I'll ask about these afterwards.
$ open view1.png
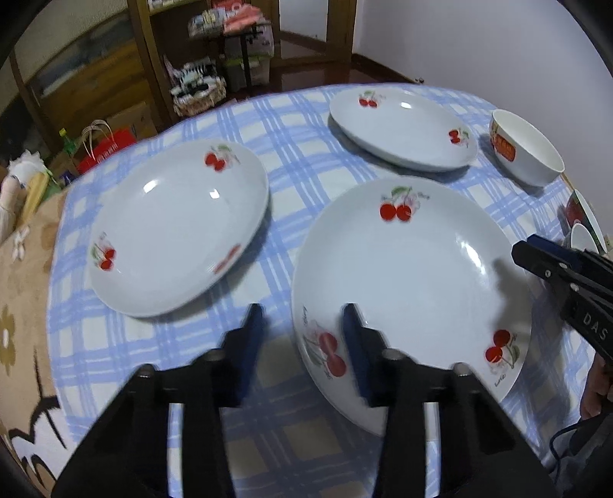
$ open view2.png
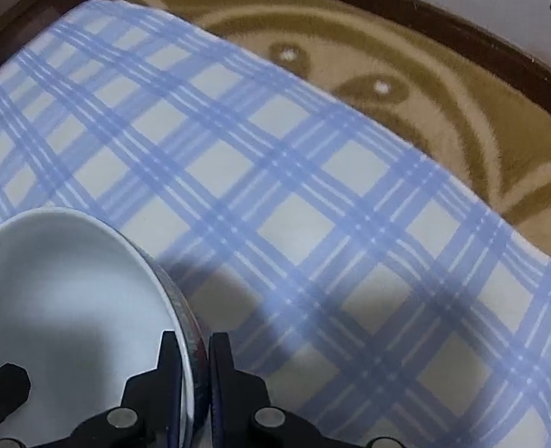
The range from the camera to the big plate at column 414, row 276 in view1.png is 6 inches.
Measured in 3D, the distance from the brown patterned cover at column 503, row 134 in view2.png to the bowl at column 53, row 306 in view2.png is 11 inches.
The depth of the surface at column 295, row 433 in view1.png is 4 inches.
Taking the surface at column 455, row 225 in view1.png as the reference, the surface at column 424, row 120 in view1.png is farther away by 4 inches.
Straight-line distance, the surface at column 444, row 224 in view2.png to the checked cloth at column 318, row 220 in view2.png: 3 inches.
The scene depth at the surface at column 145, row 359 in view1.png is 5 inches.
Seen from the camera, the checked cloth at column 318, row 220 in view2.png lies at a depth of 8 inches.
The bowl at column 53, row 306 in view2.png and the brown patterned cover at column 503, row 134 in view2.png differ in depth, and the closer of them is the bowl.
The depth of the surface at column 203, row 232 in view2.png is 8 inches.
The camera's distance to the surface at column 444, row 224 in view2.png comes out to 7 inches.
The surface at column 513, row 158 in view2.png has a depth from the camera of 8 inches.
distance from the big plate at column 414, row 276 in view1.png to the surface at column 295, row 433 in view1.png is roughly 5 inches
